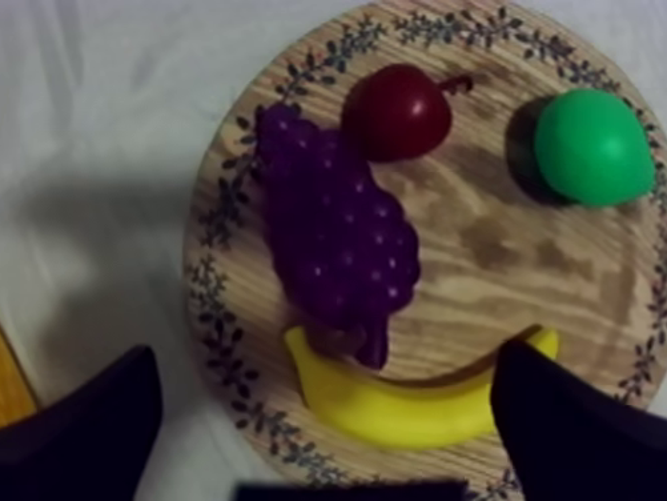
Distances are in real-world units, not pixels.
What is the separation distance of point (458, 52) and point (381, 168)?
0.09 metres

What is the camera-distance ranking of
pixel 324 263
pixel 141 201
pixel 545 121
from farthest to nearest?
1. pixel 141 201
2. pixel 545 121
3. pixel 324 263

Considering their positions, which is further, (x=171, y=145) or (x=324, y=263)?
(x=171, y=145)

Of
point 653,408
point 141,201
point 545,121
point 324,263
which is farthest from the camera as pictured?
point 653,408

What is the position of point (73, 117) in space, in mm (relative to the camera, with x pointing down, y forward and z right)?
(-81, 276, -156)

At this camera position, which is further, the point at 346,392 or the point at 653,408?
the point at 653,408

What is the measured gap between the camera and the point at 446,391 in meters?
0.27

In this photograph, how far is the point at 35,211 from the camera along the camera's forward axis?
0.28m

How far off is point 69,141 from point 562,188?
0.29 metres

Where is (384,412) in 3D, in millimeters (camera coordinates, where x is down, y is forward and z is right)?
(83, 256, 26)

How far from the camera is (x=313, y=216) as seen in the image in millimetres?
239

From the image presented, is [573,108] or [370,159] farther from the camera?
[370,159]

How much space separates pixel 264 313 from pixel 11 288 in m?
0.16

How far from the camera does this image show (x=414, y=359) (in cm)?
29.4

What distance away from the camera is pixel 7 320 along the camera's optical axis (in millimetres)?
275

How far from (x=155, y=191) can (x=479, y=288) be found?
0.20 metres

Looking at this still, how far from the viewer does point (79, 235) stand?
278 millimetres

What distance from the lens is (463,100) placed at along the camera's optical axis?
0.29m

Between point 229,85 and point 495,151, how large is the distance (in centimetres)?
16.1

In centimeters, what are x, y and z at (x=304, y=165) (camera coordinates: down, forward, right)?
(-4.0, 24.3, -1.4)

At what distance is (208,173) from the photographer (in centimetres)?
27.3

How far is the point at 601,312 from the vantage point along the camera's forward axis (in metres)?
0.30

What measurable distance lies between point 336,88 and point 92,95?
0.481 feet
